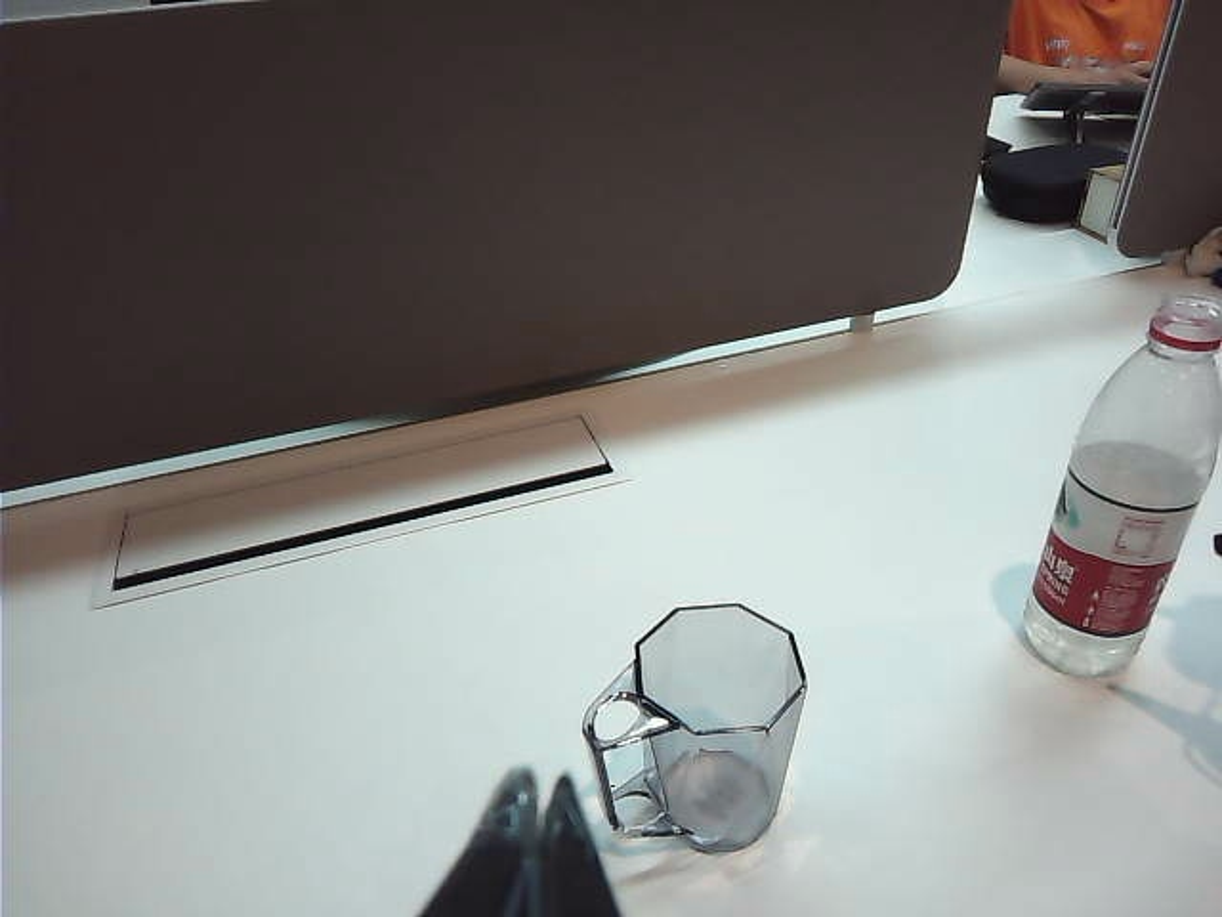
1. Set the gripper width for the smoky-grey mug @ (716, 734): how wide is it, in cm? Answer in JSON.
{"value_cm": 9.5}
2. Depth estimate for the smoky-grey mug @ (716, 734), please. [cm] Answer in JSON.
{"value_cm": 37.0}
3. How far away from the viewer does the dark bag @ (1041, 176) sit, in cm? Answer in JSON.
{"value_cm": 108.8}
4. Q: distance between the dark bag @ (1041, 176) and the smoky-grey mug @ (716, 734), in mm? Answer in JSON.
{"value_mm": 983}
